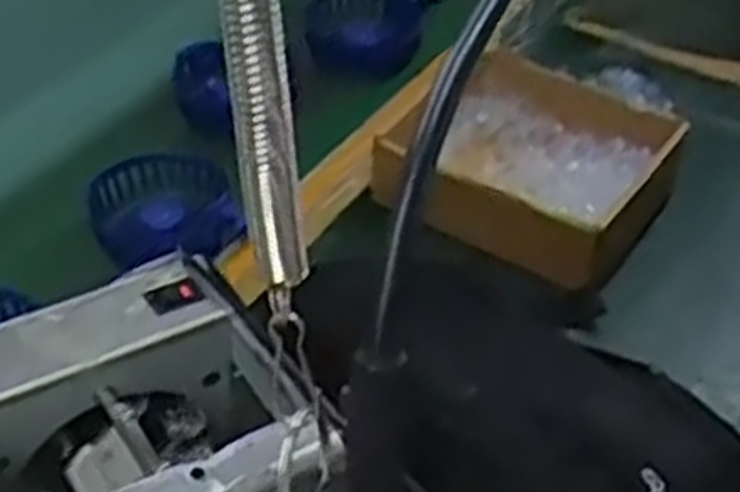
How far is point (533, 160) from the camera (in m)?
0.681
